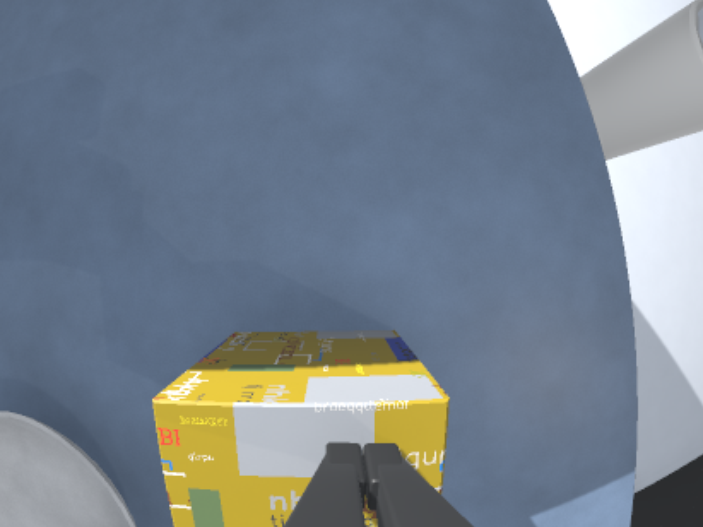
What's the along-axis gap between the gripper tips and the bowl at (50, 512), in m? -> Around 0.096 meters
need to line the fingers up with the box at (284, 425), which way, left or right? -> Left
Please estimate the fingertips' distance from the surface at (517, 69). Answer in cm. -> Around 20.1 centimeters
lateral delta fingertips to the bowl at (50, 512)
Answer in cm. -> Left 18.9 centimeters
